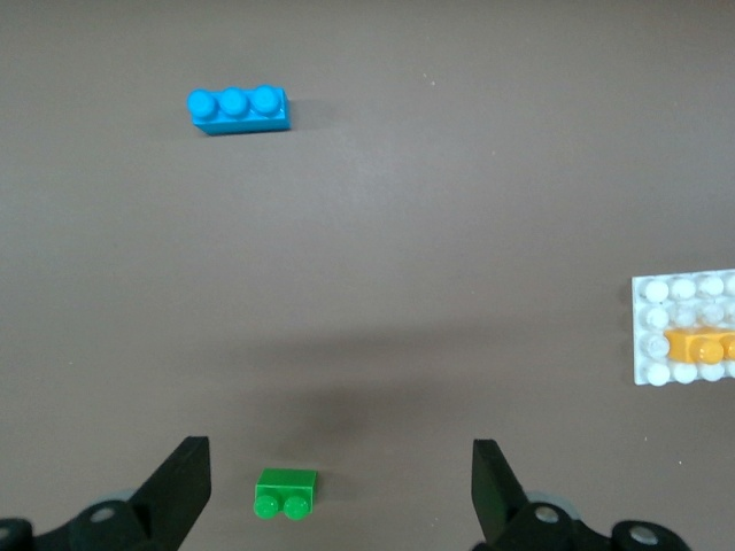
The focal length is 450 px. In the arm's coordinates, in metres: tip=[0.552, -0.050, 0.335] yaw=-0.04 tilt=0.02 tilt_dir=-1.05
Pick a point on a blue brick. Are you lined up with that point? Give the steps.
Blue brick: pixel (233, 109)
Spot straight below the gripper: (358, 302)
Offset right in the picture ≈ -0.116 m
Offset up in the picture ≈ 0.203 m
Picture right, in the arm's axes = (cos(yaw), sin(yaw)) = (cos(-0.04), sin(-0.04)) = (0.999, -0.040)
Picture up, in the arm's axes = (-sin(yaw), cos(yaw)) = (0.040, 0.999)
Move = offset right × picture right + offset up × picture up = -0.116 × (0.999, -0.040) + 0.203 × (0.040, 0.999) = (-0.108, 0.207) m
Target = tip + move = (0.552, -0.050) + (-0.108, 0.207) = (0.444, 0.157) m
Length of the move = √((-0.108)² + 0.207²) = 0.233 m
Lined up (within 0.02 m)? 0.233 ≥ 0.02, so no
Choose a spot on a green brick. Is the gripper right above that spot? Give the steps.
Green brick: pixel (287, 490)
Spot straight below the gripper: (358, 302)
Offset right in the picture ≈ -0.082 m
Offset up in the picture ≈ -0.197 m
Picture right, in the arm's axes = (cos(yaw), sin(yaw)) = (cos(-0.04), sin(-0.04)) = (0.999, -0.040)
Picture up, in the arm's axes = (-sin(yaw), cos(yaw)) = (0.040, 0.999)
Move = offset right × picture right + offset up × picture up = -0.082 × (0.999, -0.040) + (-0.197) × (0.040, 0.999) = (-0.090, -0.194) m
Target = tip + move = (0.552, -0.050) + (-0.090, -0.194) = (0.462, -0.244) m
Length of the move = √((-0.090)² + (-0.194)²) = 0.214 m
Lined up (within 0.02 m)? 0.214 ≥ 0.02, so no
